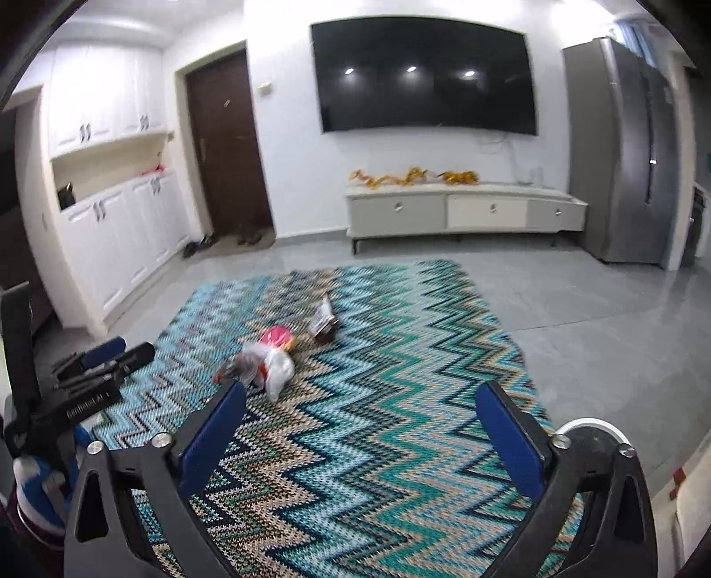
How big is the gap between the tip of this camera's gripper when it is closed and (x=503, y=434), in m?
0.070

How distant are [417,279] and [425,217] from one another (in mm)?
1302

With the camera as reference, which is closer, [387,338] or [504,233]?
[387,338]

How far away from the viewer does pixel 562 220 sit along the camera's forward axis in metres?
1.556

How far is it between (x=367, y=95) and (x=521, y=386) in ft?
6.007

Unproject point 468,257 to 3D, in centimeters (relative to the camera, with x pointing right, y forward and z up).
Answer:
(66.9, 161.4, 28.7)

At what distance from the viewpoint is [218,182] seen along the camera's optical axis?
7.660 ft

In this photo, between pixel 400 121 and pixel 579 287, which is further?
pixel 400 121

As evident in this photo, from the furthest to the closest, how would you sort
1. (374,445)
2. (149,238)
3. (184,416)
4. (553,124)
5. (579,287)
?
(149,238) → (553,124) → (579,287) → (184,416) → (374,445)

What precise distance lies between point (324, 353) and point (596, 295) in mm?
1583

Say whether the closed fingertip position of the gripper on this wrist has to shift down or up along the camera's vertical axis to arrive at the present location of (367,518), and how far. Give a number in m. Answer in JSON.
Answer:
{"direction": "down", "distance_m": 0.139}

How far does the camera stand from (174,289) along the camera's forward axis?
5.958ft

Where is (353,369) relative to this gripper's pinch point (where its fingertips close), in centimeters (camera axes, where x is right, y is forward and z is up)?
(-1.0, 19.7, -4.3)

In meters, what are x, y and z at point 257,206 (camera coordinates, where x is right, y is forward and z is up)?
(-1.022, 2.458, 0.953)

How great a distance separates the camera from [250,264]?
192.5 centimetres

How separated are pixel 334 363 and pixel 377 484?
167 millimetres

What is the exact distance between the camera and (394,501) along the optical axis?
18.4 cm

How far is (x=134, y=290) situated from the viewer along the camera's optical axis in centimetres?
167.5

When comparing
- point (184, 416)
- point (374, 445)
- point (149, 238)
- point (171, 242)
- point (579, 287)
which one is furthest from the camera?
point (171, 242)

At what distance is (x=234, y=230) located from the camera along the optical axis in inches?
102.55

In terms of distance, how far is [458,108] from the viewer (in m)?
1.409

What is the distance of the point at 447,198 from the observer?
1.573 metres

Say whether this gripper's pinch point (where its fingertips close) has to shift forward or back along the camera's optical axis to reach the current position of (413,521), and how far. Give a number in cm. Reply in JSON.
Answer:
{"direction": "forward", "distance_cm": 3.7}

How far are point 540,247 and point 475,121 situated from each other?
1.012 m

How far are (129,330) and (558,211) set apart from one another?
317.3cm

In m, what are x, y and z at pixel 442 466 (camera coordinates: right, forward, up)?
(0.073, 0.208, -0.147)

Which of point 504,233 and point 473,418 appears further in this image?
point 504,233
